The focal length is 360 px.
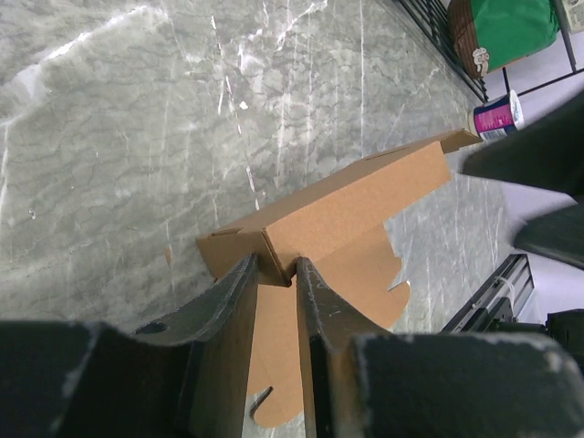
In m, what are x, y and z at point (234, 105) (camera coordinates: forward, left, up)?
(0.238, 0.038, 0.077)

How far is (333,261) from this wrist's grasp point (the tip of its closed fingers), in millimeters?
140

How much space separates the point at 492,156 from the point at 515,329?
351mm

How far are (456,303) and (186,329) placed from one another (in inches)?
17.64

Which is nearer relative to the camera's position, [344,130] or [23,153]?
[23,153]

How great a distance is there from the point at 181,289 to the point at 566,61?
2.167ft

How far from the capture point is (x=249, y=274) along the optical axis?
0.120 metres

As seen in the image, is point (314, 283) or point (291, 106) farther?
point (291, 106)

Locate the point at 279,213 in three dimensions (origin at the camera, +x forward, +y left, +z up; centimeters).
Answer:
(16.0, 0.5, 0.4)

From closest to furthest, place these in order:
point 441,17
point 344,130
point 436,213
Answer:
point 344,130 < point 436,213 < point 441,17

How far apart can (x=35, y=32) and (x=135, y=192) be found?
0.083 meters

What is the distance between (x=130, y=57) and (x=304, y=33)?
163 millimetres

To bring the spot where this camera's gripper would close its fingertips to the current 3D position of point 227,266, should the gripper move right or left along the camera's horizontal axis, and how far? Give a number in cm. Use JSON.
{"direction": "left", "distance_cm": 2.7}

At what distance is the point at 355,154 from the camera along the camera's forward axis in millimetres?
330

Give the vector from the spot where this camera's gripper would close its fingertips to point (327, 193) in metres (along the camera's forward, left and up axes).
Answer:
(0.015, -0.023, 0.030)

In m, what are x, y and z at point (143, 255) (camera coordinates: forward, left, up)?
(0.184, 0.076, -0.017)

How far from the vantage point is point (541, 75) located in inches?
22.59

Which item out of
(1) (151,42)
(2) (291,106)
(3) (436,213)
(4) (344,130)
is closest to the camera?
(1) (151,42)

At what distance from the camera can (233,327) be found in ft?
0.283

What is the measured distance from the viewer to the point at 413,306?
0.371 metres

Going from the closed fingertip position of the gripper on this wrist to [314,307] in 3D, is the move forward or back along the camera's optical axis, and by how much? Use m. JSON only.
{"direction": "back", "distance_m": 0.059}

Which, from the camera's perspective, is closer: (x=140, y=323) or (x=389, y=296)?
(x=140, y=323)

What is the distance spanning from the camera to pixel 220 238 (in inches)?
6.98

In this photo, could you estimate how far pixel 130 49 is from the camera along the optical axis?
7.57 inches

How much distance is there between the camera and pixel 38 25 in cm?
16.3

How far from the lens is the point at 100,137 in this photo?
176 millimetres

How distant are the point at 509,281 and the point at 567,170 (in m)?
0.454
